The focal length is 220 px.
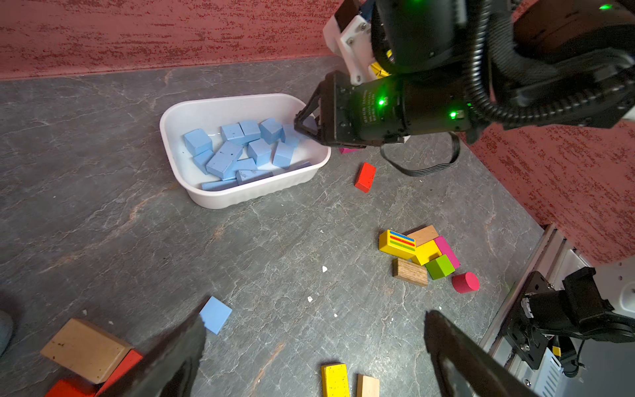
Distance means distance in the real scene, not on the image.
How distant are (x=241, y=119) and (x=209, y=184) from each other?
13.8cm

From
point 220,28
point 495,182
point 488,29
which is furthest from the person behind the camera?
point 495,182

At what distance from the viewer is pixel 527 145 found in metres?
0.60

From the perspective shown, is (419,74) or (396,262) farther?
(396,262)

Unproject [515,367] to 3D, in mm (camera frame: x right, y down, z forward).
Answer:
(341, 270, 377)

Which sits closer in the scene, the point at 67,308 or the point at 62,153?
the point at 67,308

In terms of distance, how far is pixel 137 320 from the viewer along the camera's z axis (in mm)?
255

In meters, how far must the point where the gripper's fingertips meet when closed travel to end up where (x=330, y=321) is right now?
0.25

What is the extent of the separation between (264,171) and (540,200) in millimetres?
747

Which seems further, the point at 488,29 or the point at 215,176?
the point at 215,176

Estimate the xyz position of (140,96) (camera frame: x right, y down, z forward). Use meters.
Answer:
(-0.311, -0.168, 0.398)

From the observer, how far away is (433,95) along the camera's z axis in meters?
0.17

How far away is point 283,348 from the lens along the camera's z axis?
0.29 metres

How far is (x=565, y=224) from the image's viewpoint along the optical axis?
591 mm

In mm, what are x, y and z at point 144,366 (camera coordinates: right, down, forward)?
(-51, 48, 67)

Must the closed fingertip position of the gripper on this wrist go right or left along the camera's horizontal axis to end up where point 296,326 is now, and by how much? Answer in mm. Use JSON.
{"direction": "left", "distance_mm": 26}

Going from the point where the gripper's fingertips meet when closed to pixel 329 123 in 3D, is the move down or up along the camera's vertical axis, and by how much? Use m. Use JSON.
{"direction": "up", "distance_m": 0.120}

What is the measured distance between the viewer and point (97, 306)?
250 millimetres

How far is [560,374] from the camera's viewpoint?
39.5cm

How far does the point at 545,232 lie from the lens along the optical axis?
0.59 metres

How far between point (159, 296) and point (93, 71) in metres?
0.41

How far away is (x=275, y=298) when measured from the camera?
12.24 inches

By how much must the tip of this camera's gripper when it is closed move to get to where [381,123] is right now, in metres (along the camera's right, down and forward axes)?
(0.063, -0.115, 0.117)

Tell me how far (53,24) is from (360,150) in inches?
21.50

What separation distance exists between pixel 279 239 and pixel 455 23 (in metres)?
0.31

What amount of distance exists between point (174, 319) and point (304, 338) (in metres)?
0.16

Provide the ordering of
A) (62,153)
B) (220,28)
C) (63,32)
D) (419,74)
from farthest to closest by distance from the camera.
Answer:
(220,28), (63,32), (62,153), (419,74)
